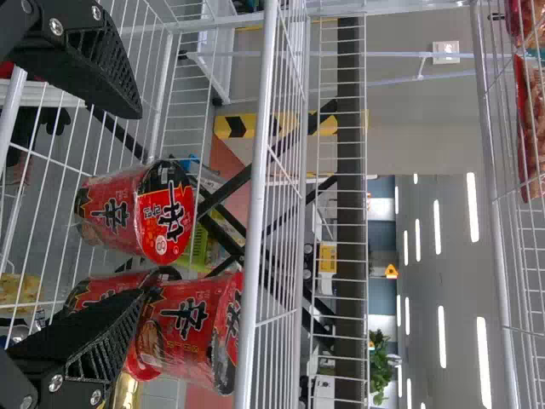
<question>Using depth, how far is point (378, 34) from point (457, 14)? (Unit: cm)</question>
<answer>38.4 cm</answer>
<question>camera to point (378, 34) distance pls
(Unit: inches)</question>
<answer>67.0 in</answer>
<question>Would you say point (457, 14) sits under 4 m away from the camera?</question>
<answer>yes</answer>
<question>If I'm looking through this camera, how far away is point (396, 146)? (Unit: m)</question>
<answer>1.789 m</answer>
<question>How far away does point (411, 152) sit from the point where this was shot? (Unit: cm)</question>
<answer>184.4 cm</answer>
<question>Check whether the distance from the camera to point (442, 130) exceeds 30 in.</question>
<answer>yes</answer>
